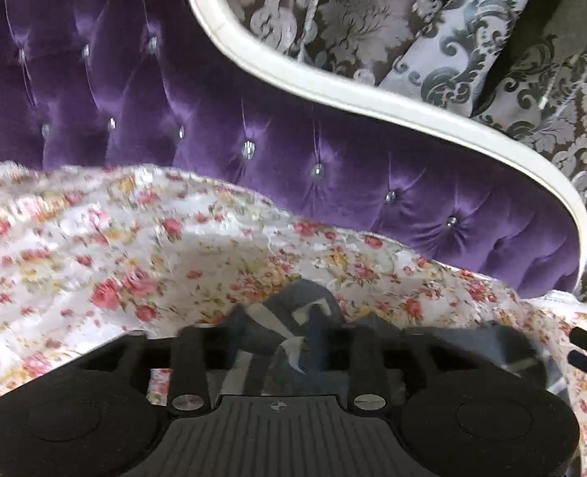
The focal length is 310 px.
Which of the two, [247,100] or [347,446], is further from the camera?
[247,100]

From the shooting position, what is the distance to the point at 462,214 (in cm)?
34.2

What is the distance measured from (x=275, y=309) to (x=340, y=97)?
0.256 m

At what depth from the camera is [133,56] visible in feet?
0.912

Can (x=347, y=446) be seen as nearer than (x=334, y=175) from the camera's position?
Yes

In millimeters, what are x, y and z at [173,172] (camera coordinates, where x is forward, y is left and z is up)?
(333, 139, 78)

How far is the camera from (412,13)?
0.855 ft

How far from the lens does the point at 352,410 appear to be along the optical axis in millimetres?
59

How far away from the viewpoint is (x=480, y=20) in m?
0.226

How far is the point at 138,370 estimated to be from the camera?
0.071m

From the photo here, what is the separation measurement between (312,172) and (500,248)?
0.920 feet

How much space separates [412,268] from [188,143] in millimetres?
295

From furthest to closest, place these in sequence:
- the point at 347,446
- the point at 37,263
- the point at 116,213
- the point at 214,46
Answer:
the point at 214,46
the point at 116,213
the point at 37,263
the point at 347,446

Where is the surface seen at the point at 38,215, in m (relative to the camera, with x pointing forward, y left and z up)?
(0.211, 0.236, 0.022)

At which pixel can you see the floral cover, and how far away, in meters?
(75, 263), 0.192 meters

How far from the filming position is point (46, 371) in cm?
12.4

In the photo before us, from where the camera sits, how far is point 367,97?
0.328 meters

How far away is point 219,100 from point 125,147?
0.131 metres
